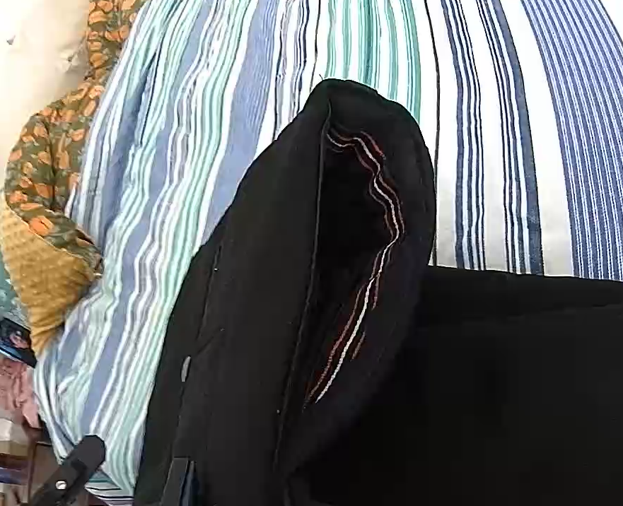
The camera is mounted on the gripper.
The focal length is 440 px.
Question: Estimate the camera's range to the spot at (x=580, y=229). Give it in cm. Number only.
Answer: 15.5

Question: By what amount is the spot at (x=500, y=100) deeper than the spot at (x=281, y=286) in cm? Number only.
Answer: 10.0

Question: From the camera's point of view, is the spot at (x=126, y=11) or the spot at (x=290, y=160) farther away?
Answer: spot at (x=126, y=11)

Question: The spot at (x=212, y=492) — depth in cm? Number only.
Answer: 9.1

